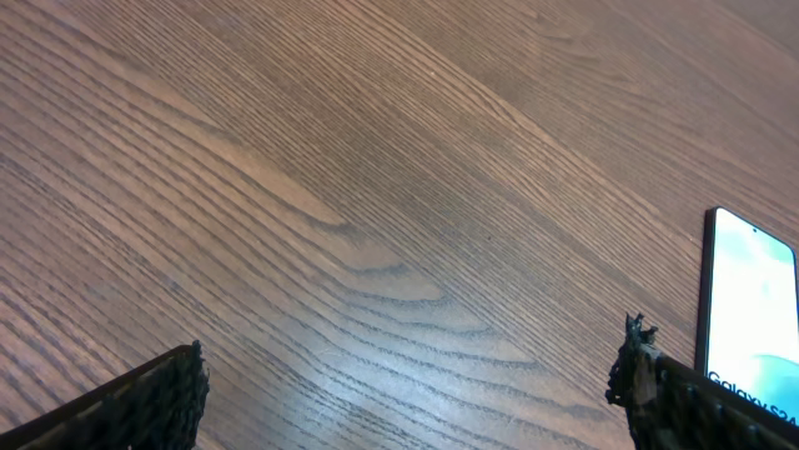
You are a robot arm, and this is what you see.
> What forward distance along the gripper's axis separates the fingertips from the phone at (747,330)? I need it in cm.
Around 14.7 cm forward.
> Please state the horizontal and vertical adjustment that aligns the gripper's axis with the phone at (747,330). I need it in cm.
It's 23.9 cm to the right and 11.4 cm down in the gripper's frame.
